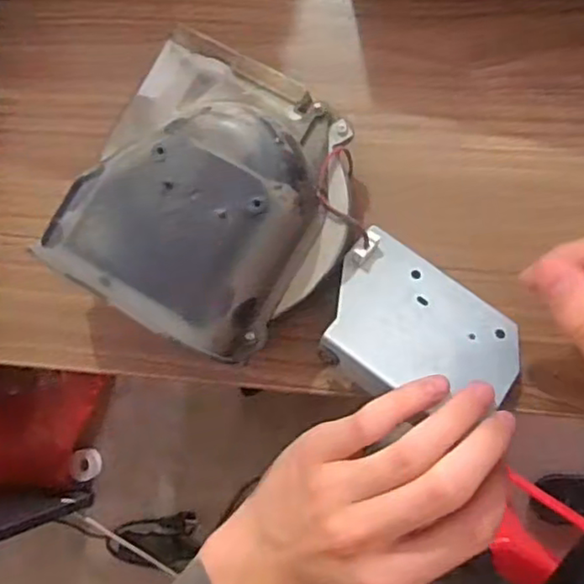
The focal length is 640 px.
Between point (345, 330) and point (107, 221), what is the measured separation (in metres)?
0.111

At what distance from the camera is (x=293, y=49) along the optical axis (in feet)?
1.086

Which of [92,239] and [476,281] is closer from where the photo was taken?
[92,239]

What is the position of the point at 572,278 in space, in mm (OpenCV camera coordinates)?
(106, -5, 231)

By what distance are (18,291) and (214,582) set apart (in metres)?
0.180

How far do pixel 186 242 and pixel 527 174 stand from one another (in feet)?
0.542

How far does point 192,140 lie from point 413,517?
17.5cm

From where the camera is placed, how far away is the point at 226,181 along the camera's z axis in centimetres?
26.3

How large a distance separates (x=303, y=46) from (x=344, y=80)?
29 millimetres

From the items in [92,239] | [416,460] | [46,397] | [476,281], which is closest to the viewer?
[416,460]

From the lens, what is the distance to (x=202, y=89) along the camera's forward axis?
1.016 ft

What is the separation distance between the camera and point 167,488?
1.121 meters

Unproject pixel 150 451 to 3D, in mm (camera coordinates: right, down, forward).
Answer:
(-236, 271, 1129)

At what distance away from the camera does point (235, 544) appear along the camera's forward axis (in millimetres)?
315

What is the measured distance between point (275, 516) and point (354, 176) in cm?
16.7

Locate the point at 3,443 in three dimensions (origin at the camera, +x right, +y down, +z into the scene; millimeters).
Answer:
(-455, 240, 1077)

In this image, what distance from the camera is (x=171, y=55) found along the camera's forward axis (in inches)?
12.34

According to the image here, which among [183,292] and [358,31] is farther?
[358,31]

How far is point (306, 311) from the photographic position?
0.314 meters

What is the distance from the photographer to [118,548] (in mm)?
1099

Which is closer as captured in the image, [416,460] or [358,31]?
[416,460]

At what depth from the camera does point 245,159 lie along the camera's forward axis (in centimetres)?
26.6

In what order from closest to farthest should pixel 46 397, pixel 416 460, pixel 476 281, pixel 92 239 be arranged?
pixel 416 460 < pixel 92 239 < pixel 476 281 < pixel 46 397
